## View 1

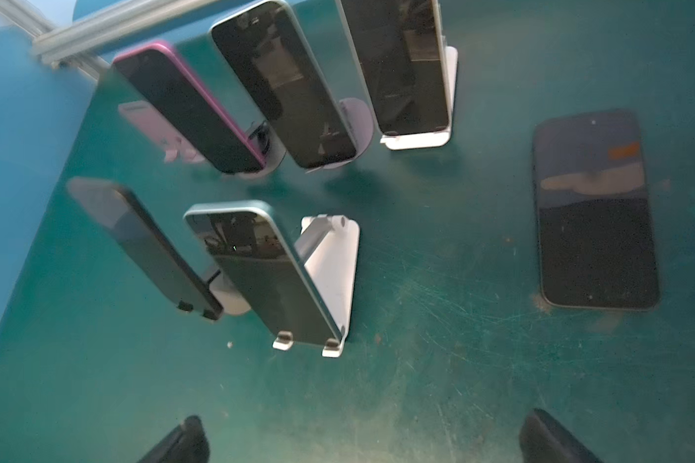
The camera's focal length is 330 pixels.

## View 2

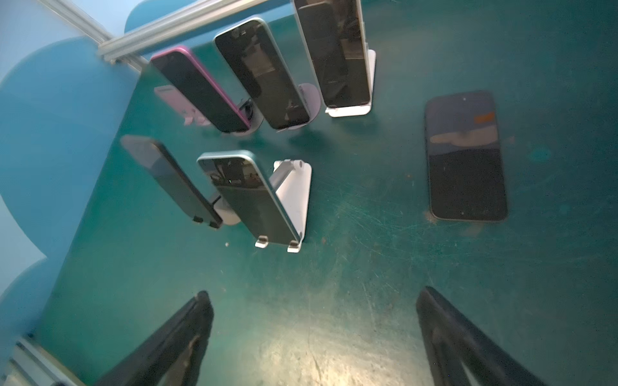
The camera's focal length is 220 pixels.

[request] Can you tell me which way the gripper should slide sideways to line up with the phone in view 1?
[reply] right
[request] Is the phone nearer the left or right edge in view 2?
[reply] right
